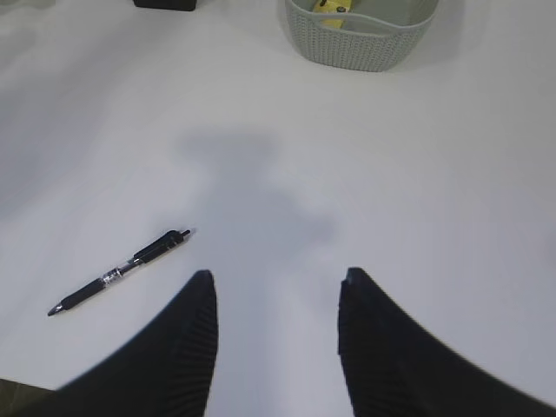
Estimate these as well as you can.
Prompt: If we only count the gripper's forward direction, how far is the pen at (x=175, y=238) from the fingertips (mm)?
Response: ~264 millimeters

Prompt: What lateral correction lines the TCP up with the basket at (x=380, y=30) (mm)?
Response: 105 millimeters right

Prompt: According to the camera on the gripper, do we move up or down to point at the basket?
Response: up

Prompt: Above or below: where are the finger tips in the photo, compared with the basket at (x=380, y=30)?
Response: below

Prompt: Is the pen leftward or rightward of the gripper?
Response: left

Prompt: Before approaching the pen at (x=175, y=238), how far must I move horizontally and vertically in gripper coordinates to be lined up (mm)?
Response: 94 millimeters left, then 140 millimeters down

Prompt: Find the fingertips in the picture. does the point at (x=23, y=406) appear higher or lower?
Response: lower

